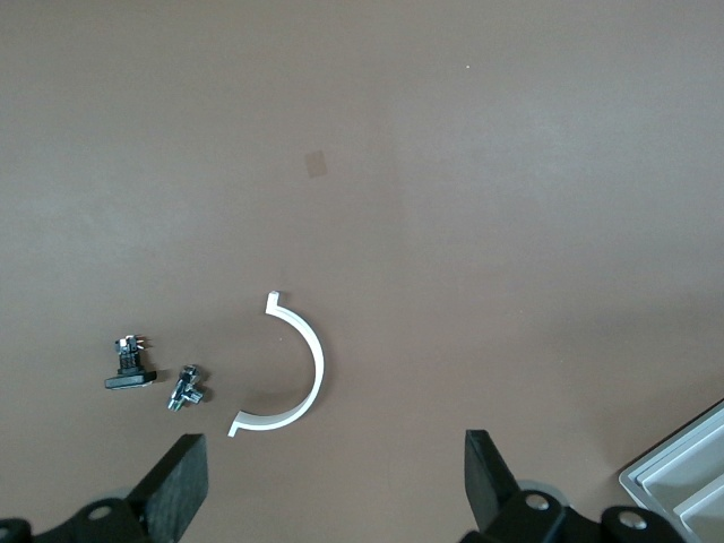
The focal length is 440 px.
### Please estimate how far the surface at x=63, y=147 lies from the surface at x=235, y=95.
0.227 m.

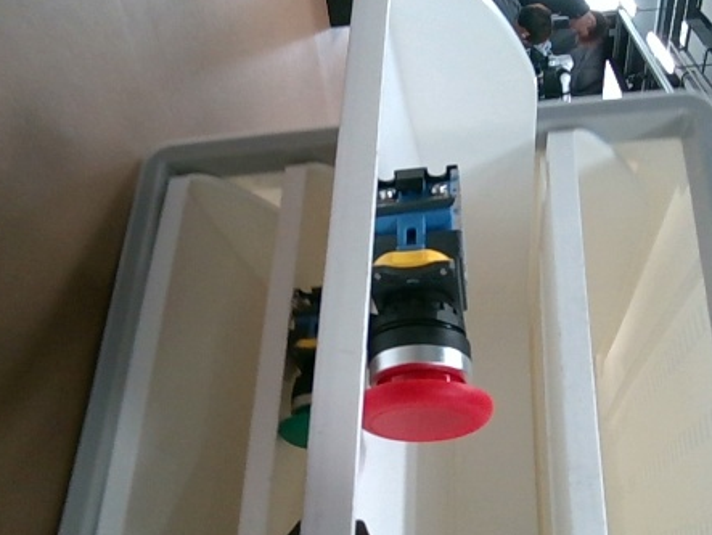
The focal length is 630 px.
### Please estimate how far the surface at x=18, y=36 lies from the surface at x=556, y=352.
0.254 m.

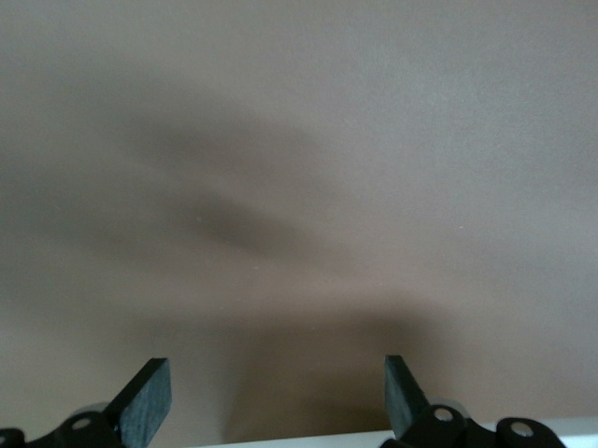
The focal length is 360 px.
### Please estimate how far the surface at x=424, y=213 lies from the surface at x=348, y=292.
0.094 m.

